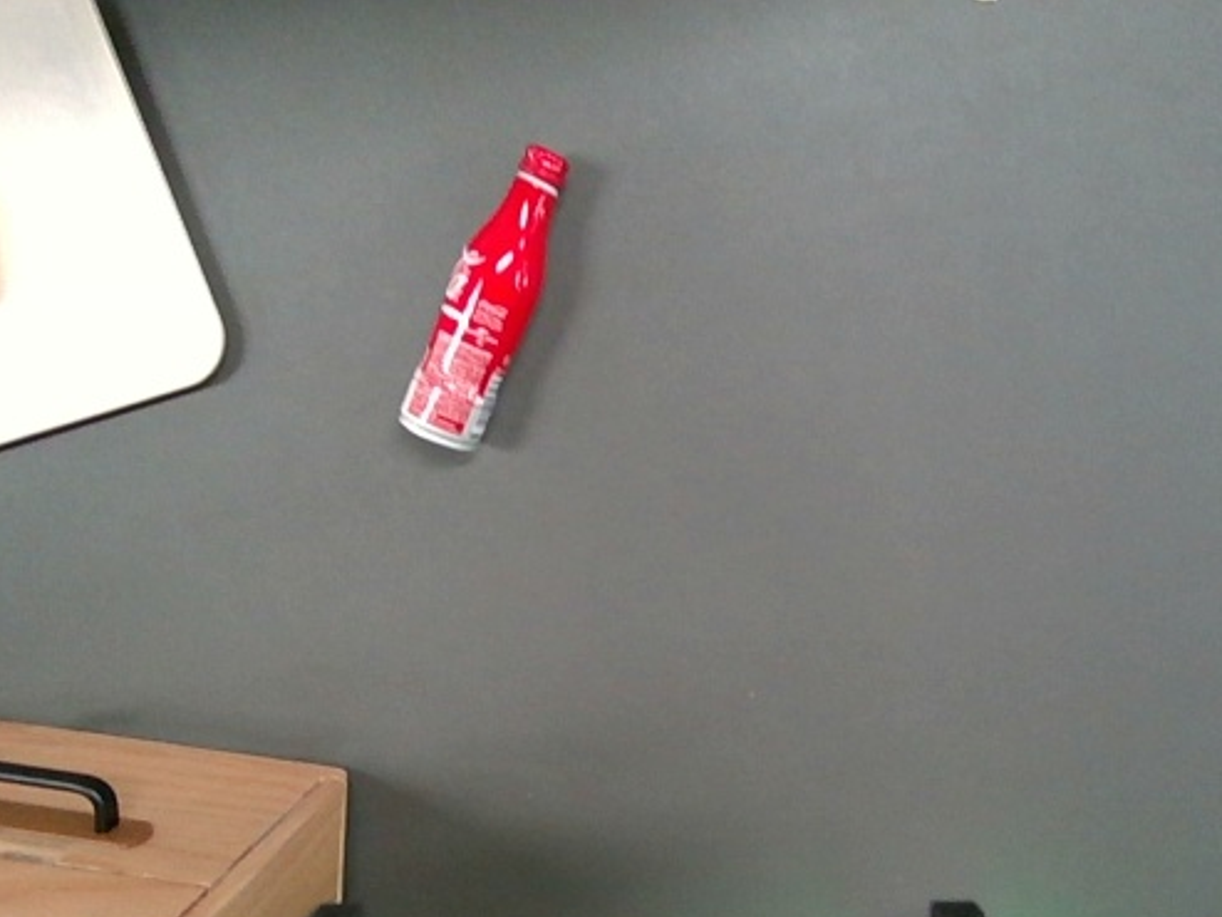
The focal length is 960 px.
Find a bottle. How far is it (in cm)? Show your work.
Position in the image: (496, 281)
Edges: (434, 439), (550, 149)
Apparent size = sqrt((550 - 434)^2 + (439 - 149)^2) = 312 px
Physical size: about 18.6 cm
Distance = focal length * physical size / apparent size = 960 * 18.6 / 312 = 57.2 cm
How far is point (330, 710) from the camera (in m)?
0.683
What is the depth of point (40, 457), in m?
0.642
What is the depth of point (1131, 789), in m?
0.693
